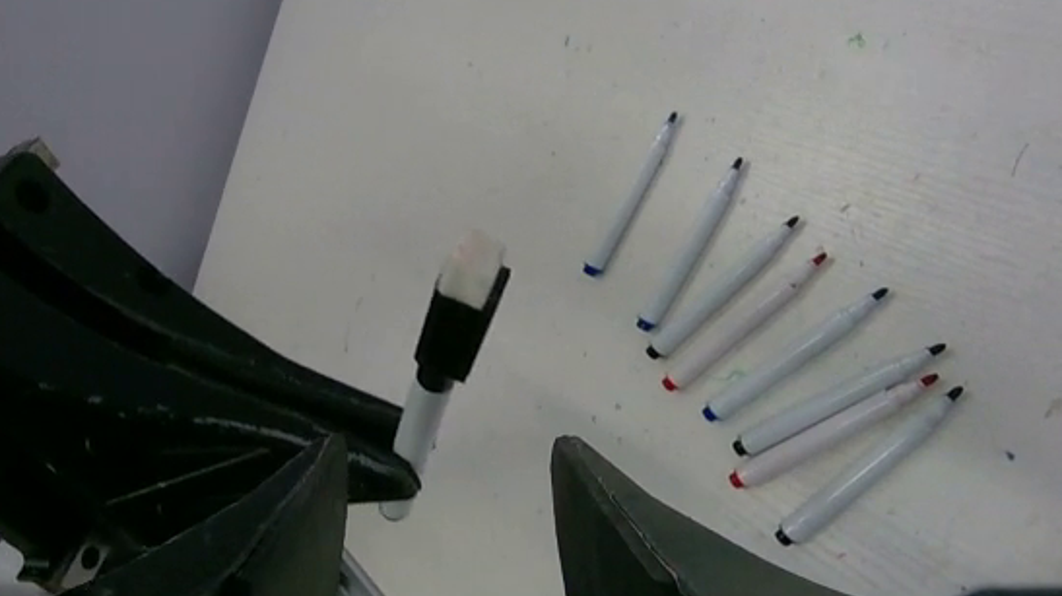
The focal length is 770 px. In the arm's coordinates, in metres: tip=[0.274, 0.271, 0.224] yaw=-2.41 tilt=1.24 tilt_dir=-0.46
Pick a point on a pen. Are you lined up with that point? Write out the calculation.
Pen: at (878, 463)
Going straight down, the gripper lands at: (854, 445)
Gap right in the image ~ 0.009 m
Gap up in the image ~ -0.007 m
Image right, in the arm's axes = (cos(yaw), sin(yaw)) = (cos(-2.41), sin(-2.41)) = (-0.744, -0.668)
Image up, in the arm's axes = (-sin(yaw), cos(yaw)) = (0.668, -0.744)
Move = gap right * image right + gap up * image up = 0.009 * (-0.744, -0.668) + (-0.007) * (0.668, -0.744) = (-0.011, -0.001) m
New position = tip + move = (0.274, 0.271) + (-0.011, -0.001) = (0.263, 0.270) m
Length of the move = sqrt((-0.011)**2 + (-0.001)**2) = 0.011 m
Lined up (within 0.02 m)? 0.011 < 0.02, so yes
